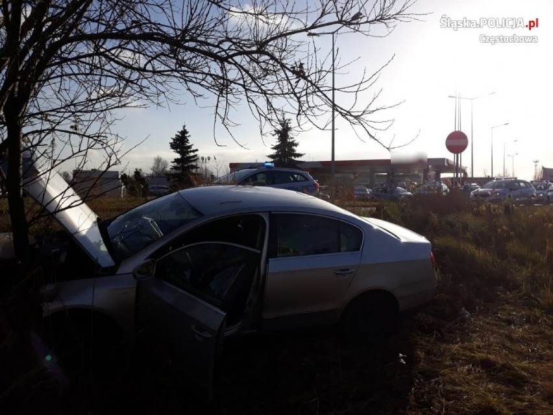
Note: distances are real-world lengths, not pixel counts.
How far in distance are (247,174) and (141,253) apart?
321 inches

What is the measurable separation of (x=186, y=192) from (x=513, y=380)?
3.34m

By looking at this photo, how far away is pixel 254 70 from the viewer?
15.0 ft

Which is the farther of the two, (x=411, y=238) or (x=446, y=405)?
(x=411, y=238)

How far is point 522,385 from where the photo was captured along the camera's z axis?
369cm

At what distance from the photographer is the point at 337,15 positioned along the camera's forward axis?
4.42 m

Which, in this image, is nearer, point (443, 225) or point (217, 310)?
point (217, 310)

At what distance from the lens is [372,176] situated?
4478cm

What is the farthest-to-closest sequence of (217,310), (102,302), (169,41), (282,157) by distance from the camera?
1. (282,157)
2. (169,41)
3. (102,302)
4. (217,310)

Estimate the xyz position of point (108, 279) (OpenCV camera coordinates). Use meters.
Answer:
(-1.24, 0.53, 3.38)

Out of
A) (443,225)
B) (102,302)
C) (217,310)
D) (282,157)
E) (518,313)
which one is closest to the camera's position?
(217,310)

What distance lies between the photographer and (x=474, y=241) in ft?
28.5

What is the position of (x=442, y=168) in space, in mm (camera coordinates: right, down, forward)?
(17293, -4027, 47781)

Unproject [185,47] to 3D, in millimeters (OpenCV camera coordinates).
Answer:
(-834, -1473, 4219)

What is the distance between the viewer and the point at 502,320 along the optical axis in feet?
17.0

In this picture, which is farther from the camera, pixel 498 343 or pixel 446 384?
pixel 498 343

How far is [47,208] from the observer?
3.37 m

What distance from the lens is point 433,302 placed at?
559cm

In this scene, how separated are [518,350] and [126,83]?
453 centimetres

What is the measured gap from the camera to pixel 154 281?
10.9 ft

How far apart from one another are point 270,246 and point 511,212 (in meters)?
9.69

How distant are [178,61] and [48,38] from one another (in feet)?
3.73

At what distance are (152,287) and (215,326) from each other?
0.77m
